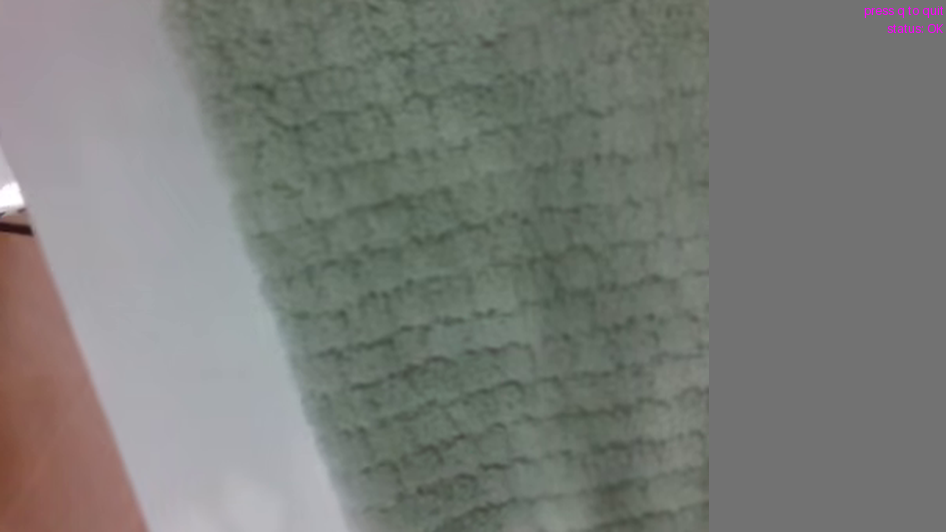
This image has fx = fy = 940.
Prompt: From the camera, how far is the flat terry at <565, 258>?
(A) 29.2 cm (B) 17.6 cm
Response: (B) 17.6 cm

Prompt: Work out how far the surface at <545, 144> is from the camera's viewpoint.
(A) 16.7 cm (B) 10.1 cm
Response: (A) 16.7 cm

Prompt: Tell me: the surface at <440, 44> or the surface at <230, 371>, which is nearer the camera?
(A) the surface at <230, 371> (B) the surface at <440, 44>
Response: (B) the surface at <440, 44>

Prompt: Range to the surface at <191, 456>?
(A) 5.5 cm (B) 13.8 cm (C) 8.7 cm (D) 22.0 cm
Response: (D) 22.0 cm

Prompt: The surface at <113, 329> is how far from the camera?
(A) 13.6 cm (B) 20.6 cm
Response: (B) 20.6 cm

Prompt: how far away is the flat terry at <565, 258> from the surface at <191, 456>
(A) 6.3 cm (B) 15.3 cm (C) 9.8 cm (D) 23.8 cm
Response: (C) 9.8 cm

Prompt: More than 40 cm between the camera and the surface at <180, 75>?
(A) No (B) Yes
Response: (A) No

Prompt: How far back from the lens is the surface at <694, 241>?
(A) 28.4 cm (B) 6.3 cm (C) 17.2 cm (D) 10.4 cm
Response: (C) 17.2 cm

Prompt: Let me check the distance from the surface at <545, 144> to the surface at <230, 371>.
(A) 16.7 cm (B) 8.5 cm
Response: (B) 8.5 cm

